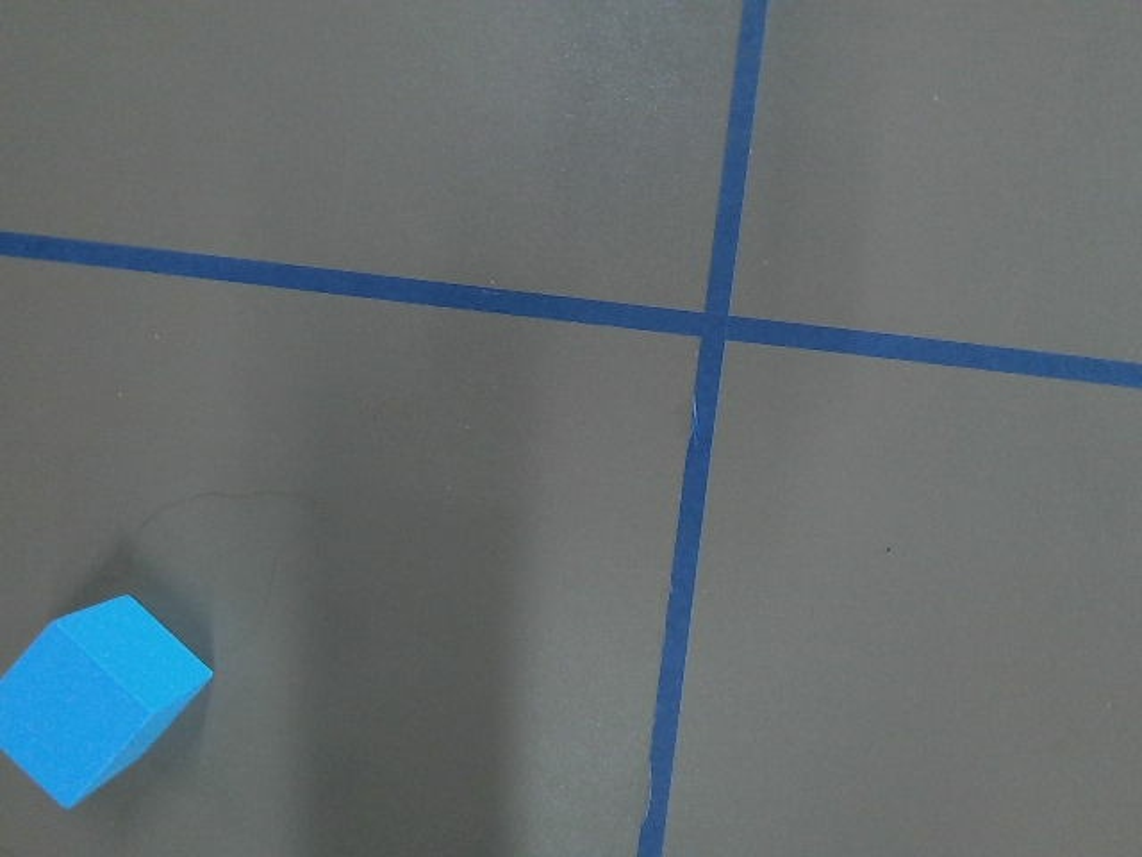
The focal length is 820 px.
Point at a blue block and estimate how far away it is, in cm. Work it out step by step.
Location: (104, 679)
Opposite edges: (34, 643), (146, 748)
Apparent size = sqrt((146 - 34)^2 + (748 - 643)^2) = 154 px
True size: about 5.9 cm
Distance = focal length * true size / apparent size = 820 * 5.9 / 154 = 31.4 cm
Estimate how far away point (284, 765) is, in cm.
34.7
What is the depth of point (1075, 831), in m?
0.34
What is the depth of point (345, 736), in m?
0.35
